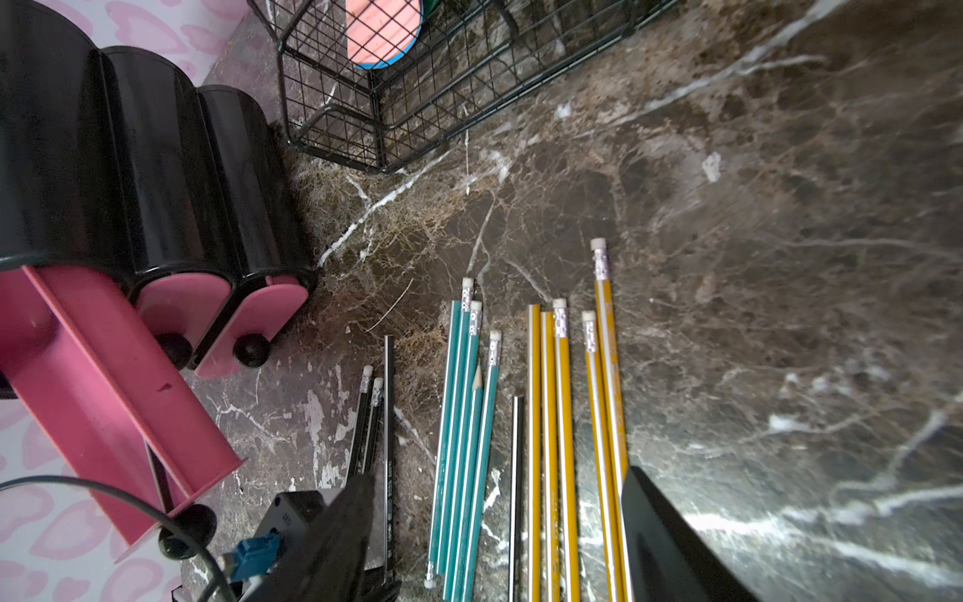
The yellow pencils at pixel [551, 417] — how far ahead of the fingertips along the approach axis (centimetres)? around 7.6 centimetres
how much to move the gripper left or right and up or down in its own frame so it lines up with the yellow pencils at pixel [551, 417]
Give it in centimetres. 3.5 centimetres to the right; 4.6 centimetres down
